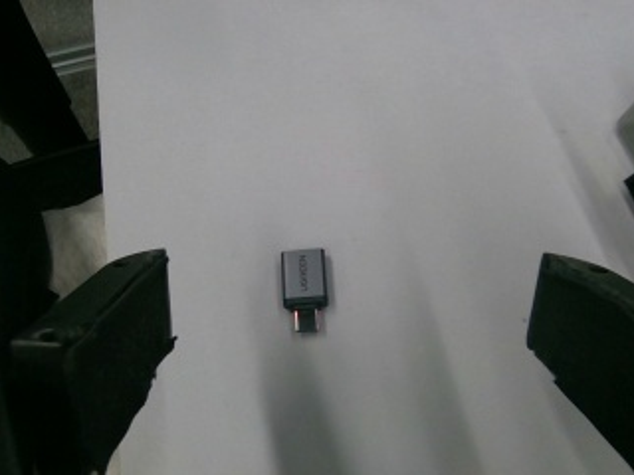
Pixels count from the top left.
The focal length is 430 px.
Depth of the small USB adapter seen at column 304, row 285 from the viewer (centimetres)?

13.6

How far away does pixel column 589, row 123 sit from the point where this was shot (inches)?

6.3

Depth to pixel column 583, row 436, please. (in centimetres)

12.3

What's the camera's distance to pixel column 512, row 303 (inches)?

5.4

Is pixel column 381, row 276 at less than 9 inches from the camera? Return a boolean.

True

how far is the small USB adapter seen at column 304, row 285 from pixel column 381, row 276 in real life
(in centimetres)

2.7

